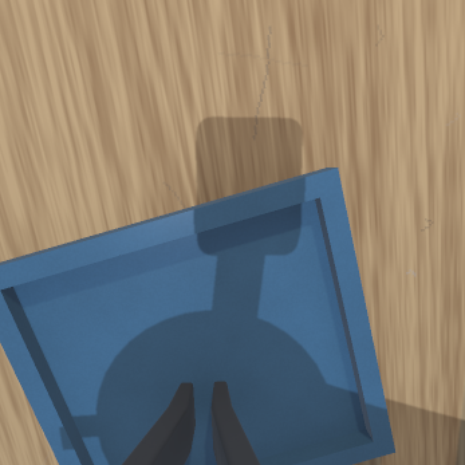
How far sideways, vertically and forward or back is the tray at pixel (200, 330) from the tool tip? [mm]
1 millimeter left, 26 millimeters up and 2 millimeters forward in the hand's frame.
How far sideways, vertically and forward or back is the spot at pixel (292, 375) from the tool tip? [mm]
31 millimeters right, 8 millimeters up and 6 millimeters forward in the hand's frame.
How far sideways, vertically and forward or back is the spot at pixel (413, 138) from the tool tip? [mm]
67 millimeters right, 89 millimeters up and 5 millimeters forward in the hand's frame.
